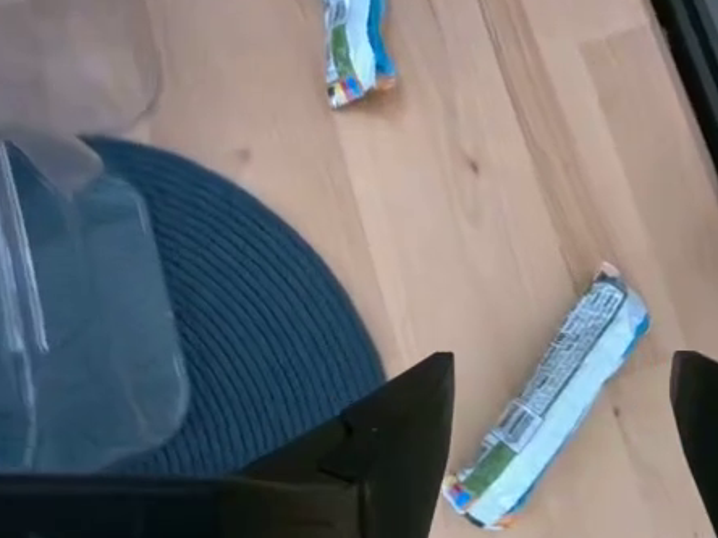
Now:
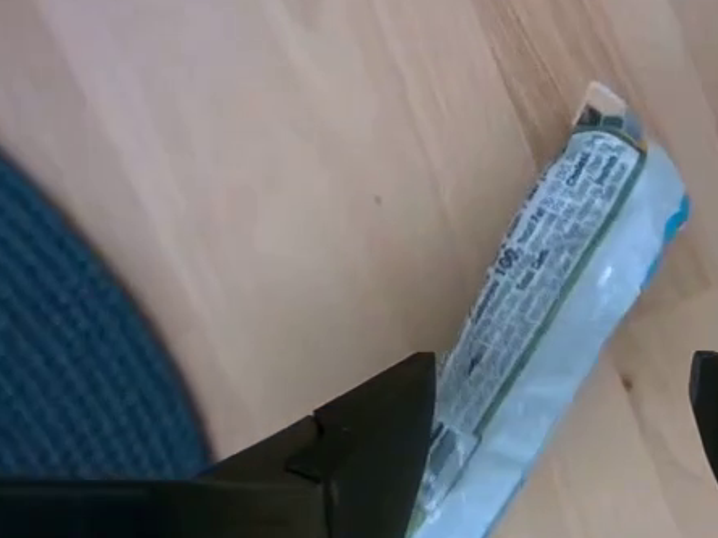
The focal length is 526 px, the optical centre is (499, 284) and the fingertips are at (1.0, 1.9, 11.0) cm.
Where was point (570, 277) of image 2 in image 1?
[589, 346]
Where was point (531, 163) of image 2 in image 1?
[573, 294]
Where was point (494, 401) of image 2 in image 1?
[551, 400]
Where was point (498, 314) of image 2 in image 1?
[555, 361]
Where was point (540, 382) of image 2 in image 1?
[574, 395]
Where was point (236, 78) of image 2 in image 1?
[439, 247]
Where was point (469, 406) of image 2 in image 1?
[539, 401]
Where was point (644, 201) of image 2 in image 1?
[625, 315]
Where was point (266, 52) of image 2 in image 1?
[455, 237]
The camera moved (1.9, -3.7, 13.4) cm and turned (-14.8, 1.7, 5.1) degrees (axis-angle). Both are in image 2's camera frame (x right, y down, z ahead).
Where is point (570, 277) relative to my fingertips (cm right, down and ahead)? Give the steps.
In image 1: (589, 346)
Lens distortion: small
With the camera's turn undone = (589, 346) rotated by (14.8, -1.7, -5.1) degrees = (572, 202)
Disparity in y = 202 - 277 = -75 px
Pixels from centre = 202 - 284 = -82 px
Depth = (focal length × move down - pixels from centre × move ahead) / disparity = (526 × (-3.7) - (-82) × 13.4) / (-75) = (-1946.2 - (-1098.8)) / (-75) = -847.4 / (-75) = 11.3 cm
Right of the camera = (x - centre x) × depth / focal length = (570 - 499) × 11.3 / 526 = 1.5 cm
Down from the camera = (y - centre y) × depth / focal length = (277 - 284) × 11.3 / 526 = -0.2 cm
Offset = (right, down, depth) - fingertips = (1.5, -0.2, 11.3) - (1.0, 1.9, 11.0) = (0.5, -2.1, 0.3) cm
Between the fingers? no
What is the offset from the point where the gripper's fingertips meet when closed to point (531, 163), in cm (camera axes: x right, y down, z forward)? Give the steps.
In image 1: (573, 294)
Lens distortion: small, but the shift is too small to rely on once the turn is undone
Estimated depth ≈ 13.3 cm
Right of the camera = (x - centre x) × depth / focal length = (531 - 499) × 13.3 / 526 = 0.8 cm
Down from the camera = (y - centre y) × depth / focal length = (163 - 284) × 13.3 / 526 = -3.1 cm
Offset = (right, down, depth) - fingertips = (0.8, -3.1, 13.3) - (1.0, 1.9, 11.0) = (-0.2, -5.0, 2.3) cm
Between the fingers? no
